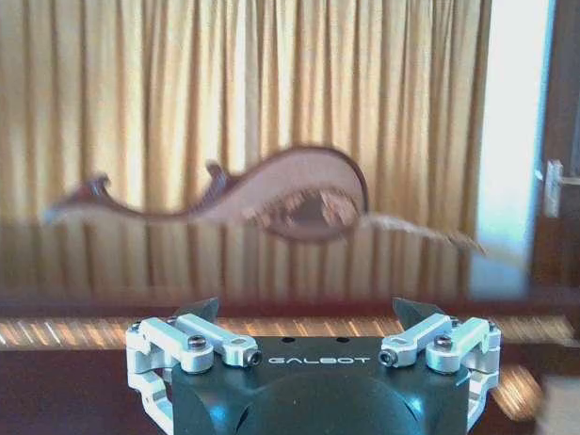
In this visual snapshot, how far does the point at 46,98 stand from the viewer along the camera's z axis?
2265 mm

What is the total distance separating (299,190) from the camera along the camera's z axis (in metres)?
1.696

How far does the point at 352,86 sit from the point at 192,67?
41.30 inches

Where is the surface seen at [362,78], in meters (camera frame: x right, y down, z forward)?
(0.489, -0.930, 2.468)

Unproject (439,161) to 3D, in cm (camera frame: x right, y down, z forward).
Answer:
(105.4, -39.6, 259.9)

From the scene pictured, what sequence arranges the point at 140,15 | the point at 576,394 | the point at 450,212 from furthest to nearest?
the point at 450,212 > the point at 140,15 > the point at 576,394

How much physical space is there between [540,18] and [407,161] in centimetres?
106.8

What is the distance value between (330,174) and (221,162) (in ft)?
2.679

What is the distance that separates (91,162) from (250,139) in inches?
40.47

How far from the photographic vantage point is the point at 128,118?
2.328 m

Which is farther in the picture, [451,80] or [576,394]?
[451,80]

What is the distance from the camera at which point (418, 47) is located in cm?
248.4

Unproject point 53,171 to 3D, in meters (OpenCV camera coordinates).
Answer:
(-1.504, -0.291, 2.321)

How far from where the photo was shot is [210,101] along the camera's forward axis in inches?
92.99

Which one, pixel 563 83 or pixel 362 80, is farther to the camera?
pixel 362 80

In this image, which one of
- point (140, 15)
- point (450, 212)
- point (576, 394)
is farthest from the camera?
point (450, 212)

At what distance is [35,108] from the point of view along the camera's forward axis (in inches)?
89.11

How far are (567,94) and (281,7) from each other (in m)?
1.687

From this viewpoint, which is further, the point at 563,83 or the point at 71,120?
the point at 71,120

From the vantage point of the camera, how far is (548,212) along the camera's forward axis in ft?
5.432

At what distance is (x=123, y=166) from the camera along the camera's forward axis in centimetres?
237.0

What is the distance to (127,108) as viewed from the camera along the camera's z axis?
2.321 metres

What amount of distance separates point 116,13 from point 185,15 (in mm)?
416
